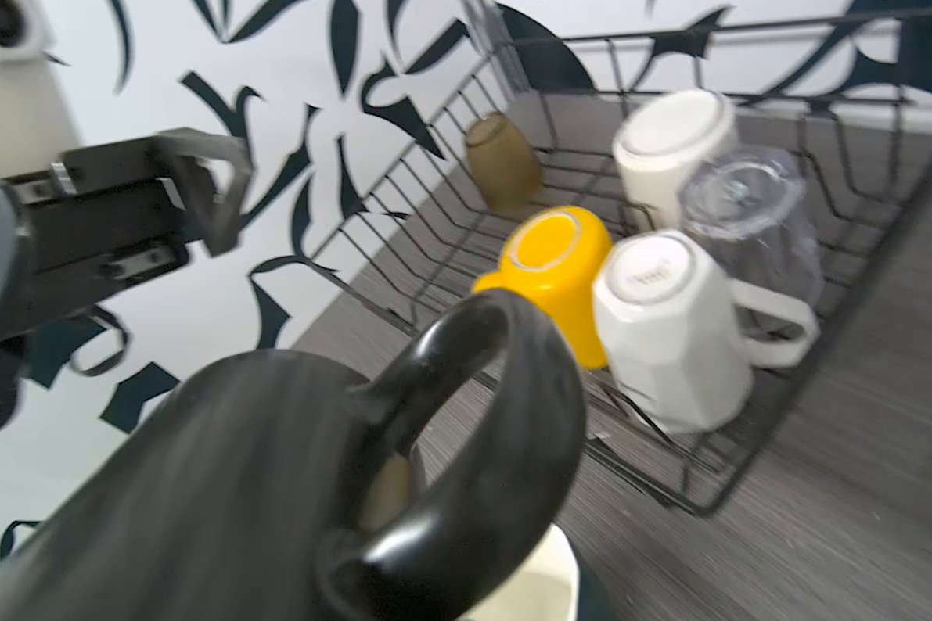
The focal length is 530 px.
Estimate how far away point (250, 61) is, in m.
0.606
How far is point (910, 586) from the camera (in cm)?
27.1
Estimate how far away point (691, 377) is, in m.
0.295
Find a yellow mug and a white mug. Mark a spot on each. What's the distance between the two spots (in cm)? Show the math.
Yellow mug: pixel (553, 253), depth ≈ 35.0 cm
White mug: pixel (678, 350), depth ≈ 28.2 cm
Gap across the image ≈ 7.9 cm
Depth gap = 35.0 - 28.2 = 6.8 cm
Distance = sqrt(gap across the image^2 + depth gap^2) = sqrt(7.9^2 + 6.8^2) = 10.4 cm
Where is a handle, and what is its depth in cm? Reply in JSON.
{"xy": [768, 353], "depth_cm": 32.0}
